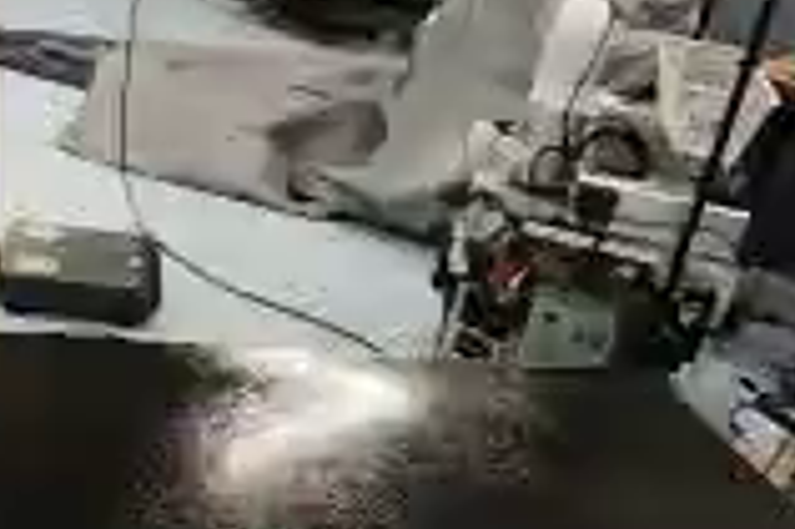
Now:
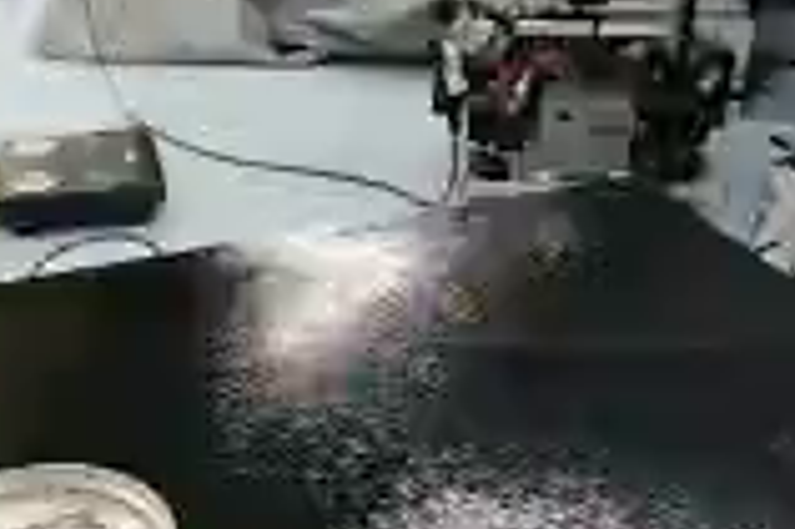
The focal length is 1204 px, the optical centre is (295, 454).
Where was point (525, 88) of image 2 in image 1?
[519, 283]
